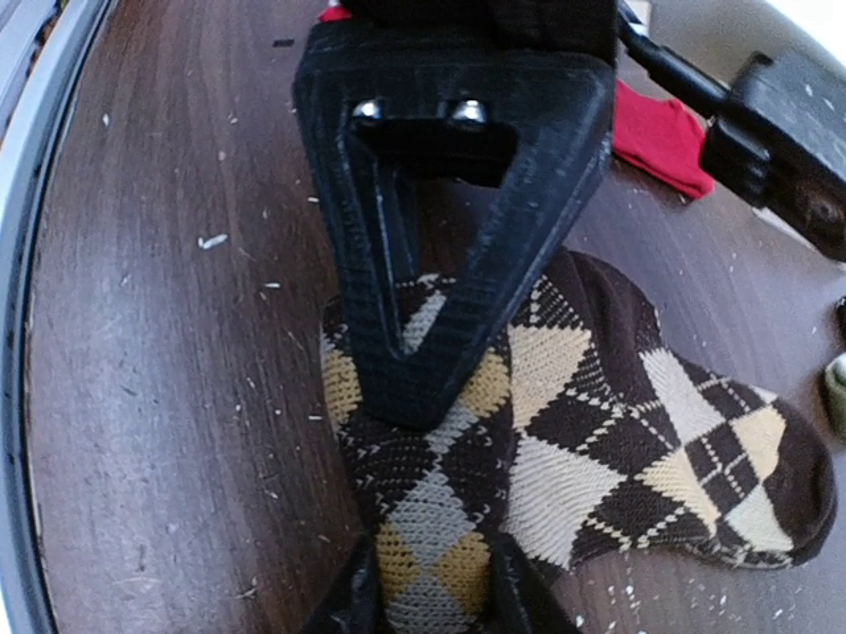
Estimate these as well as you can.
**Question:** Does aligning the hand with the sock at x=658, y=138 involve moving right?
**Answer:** Yep.

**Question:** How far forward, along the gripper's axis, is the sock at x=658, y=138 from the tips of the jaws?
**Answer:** 0.181 m.

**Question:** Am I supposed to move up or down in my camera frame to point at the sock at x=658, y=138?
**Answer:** Up.

